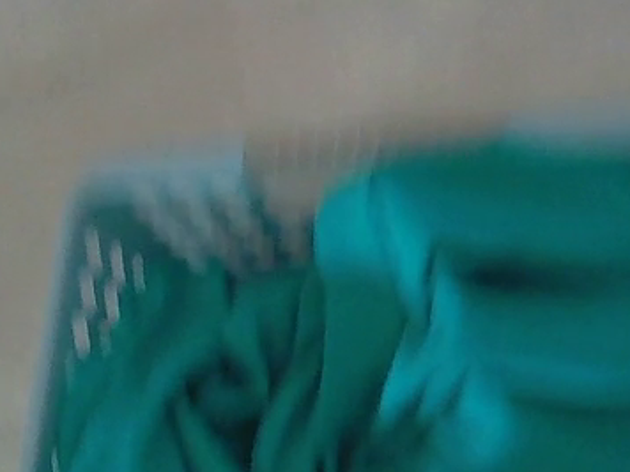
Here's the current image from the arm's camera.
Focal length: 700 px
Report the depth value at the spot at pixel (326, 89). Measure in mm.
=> 325mm
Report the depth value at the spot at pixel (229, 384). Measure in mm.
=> 224mm
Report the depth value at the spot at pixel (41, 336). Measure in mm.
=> 314mm
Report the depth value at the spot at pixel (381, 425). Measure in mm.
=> 200mm
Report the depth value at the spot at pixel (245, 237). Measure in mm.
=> 253mm
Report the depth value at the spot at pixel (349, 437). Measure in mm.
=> 203mm
